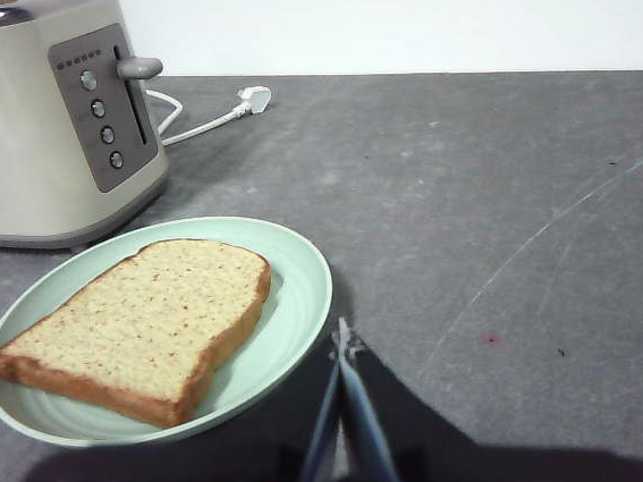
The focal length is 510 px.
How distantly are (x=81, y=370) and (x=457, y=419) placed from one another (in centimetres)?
19.3

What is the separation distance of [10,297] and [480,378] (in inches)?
12.87

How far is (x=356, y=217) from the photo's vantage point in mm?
423

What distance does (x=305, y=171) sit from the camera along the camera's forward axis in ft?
1.66

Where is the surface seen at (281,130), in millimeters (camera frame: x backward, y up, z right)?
(-606, 130, -47)

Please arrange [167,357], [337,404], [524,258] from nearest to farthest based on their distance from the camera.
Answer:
[337,404], [167,357], [524,258]

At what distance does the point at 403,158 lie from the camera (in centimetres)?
51.1

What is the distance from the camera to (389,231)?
39.9cm

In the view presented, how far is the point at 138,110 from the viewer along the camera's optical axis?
43.0 cm

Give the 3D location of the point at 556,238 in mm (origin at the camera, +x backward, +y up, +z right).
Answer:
(-366, 2, 170)

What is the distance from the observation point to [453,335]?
0.978 feet

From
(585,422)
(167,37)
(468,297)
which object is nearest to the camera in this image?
(585,422)

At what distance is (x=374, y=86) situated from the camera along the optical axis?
0.72m

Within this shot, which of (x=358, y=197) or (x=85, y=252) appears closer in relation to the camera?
(x=85, y=252)

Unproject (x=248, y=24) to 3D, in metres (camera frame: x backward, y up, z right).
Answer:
(-0.768, 0.321, -0.107)

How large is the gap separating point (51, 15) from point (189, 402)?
267mm

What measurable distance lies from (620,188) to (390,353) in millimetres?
261

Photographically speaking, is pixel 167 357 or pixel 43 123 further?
pixel 43 123

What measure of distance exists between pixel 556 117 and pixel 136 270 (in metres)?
0.46

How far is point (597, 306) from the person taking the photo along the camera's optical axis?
30.3 cm

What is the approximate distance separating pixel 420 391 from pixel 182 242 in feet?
0.66

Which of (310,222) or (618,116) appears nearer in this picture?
(310,222)

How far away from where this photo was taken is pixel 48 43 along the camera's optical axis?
13.53 inches
